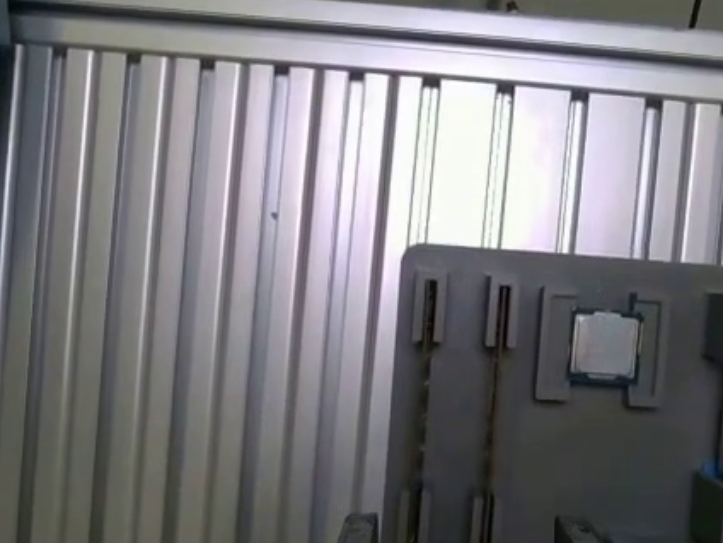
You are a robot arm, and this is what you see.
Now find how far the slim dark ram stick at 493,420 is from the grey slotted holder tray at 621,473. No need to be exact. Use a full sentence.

The straight-line distance between the grey slotted holder tray at 621,473 and the slim dark ram stick at 493,420 is 7 cm.

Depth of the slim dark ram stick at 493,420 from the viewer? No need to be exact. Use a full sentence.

The estimated depth of the slim dark ram stick at 493,420 from the camera is 34 cm.

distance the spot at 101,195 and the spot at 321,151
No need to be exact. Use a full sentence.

In the real scene, the spot at 101,195 and the spot at 321,151 are separated by 12 cm, point to point.

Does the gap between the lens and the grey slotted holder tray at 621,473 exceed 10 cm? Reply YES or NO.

YES.

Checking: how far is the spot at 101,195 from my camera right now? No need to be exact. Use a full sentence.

The spot at 101,195 is at a depth of 37 cm.

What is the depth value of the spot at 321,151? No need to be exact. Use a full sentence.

The distance from the camera to the spot at 321,151 is 36 cm.

